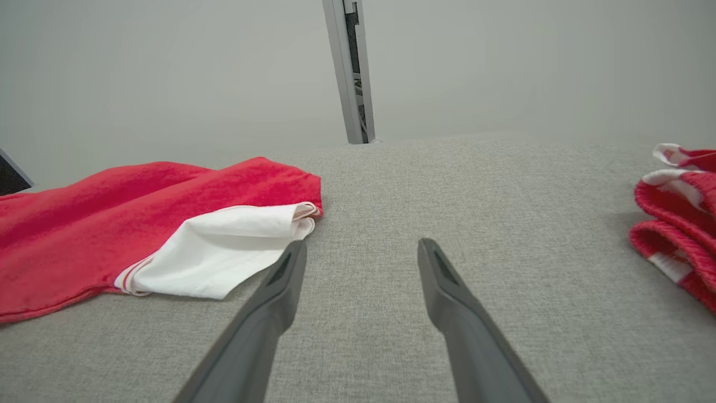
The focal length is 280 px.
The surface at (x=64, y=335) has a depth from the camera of 18 cm.
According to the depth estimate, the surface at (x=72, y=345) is 17 cm from the camera.
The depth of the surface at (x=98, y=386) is 15 cm.
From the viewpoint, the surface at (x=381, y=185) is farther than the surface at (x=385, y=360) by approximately 12 cm.
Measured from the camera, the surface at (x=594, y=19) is 46 cm away.
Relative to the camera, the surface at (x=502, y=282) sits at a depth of 17 cm.
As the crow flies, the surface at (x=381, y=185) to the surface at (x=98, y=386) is 24 cm.
